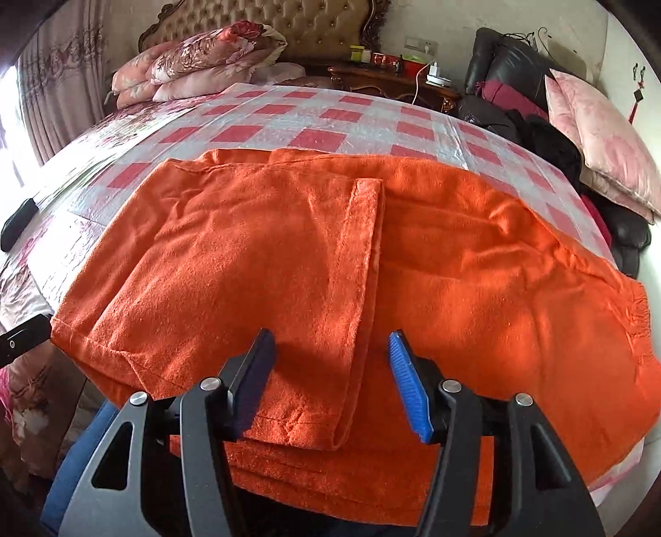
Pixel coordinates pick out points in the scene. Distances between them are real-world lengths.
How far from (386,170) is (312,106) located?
0.276 m

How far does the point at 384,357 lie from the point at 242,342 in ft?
0.230

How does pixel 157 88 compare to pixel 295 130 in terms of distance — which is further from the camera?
pixel 157 88

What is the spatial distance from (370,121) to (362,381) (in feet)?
1.159

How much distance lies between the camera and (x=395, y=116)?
356mm

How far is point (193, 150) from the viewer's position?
26.0 cm

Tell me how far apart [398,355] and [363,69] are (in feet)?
4.056

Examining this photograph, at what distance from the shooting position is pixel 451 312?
0.441ft

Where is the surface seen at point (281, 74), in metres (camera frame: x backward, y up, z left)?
(-1.024, 1.059, 0.269)

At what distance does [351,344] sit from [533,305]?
132mm

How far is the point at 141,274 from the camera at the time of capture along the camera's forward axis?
13.4 centimetres

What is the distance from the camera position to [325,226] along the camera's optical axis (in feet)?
0.528

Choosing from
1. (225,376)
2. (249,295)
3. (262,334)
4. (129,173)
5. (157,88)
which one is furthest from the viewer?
(157,88)

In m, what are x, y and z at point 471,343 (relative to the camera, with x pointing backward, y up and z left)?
(-0.121, -0.038, -0.076)

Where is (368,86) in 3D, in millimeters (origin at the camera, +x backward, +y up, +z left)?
(-872, 809, -155)

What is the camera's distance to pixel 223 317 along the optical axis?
123 millimetres

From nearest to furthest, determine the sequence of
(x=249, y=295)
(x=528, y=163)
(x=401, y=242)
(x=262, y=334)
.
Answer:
(x=262, y=334) → (x=249, y=295) → (x=401, y=242) → (x=528, y=163)

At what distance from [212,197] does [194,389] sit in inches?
6.07

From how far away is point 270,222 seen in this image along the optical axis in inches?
6.33

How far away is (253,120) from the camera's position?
1.041 feet

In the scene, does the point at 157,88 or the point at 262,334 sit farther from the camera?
the point at 157,88

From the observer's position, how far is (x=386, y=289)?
0.464ft

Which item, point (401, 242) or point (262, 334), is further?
point (401, 242)
